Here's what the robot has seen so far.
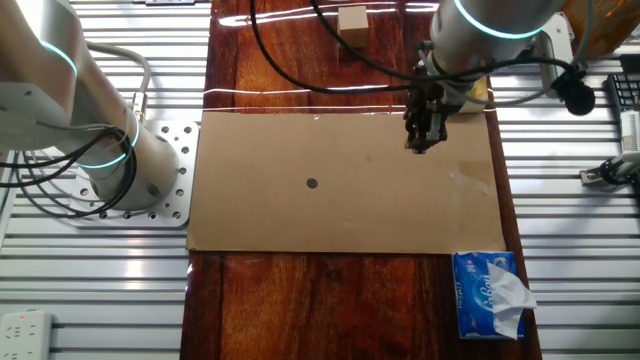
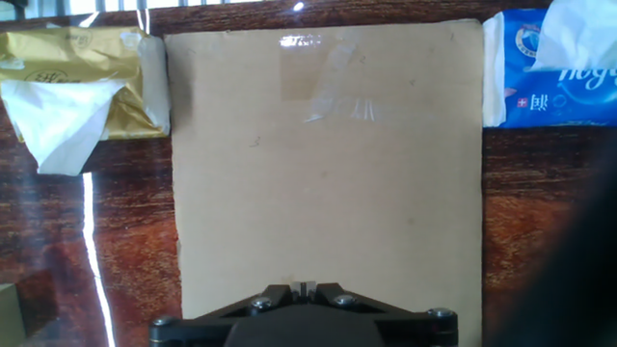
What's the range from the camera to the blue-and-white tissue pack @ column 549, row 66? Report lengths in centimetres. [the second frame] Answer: 35.0 cm
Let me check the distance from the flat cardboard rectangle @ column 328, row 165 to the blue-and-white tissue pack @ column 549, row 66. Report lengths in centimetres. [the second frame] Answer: 19.9 cm
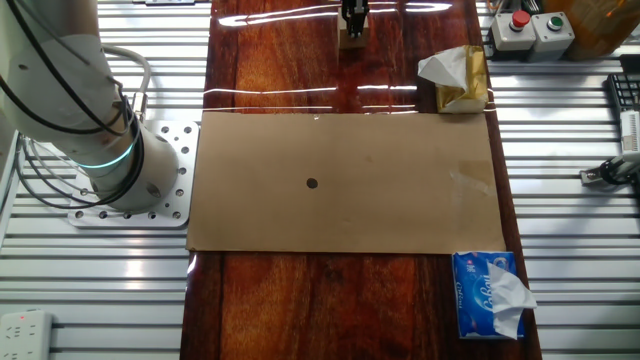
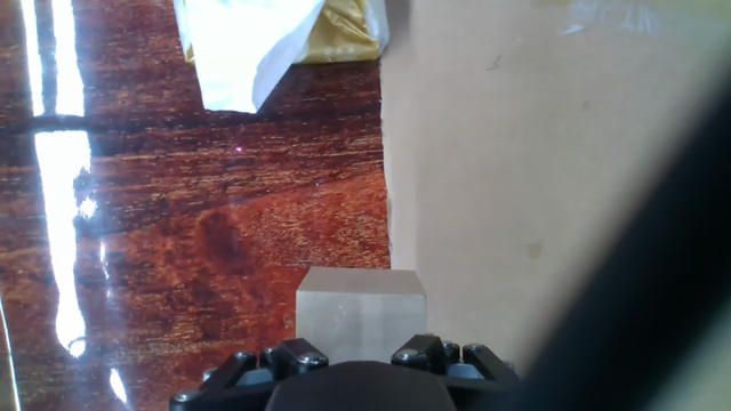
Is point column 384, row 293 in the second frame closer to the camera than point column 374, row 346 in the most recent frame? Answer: no
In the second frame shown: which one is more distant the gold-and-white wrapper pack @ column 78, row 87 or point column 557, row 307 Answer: point column 557, row 307
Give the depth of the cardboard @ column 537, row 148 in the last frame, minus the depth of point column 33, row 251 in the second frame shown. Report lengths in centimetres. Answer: -5.9 cm
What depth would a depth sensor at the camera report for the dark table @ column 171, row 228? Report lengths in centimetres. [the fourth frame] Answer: 38.2 cm
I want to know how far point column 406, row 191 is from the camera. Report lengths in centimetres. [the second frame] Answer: 40.5 cm
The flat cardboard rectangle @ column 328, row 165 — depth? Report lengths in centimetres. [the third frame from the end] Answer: 40.5 cm
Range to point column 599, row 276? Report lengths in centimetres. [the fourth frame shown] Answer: 37.9 cm
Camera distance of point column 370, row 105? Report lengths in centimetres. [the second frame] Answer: 39.9 cm
